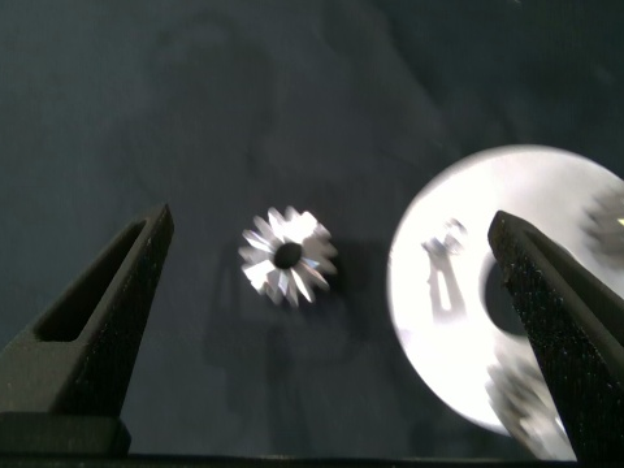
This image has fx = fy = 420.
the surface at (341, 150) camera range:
21.5 cm
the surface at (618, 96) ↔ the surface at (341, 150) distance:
14.3 cm
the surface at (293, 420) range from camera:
20.9 cm
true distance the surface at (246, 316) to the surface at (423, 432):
10.4 cm
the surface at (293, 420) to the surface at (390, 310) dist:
7.3 cm
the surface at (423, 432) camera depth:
20.9 cm
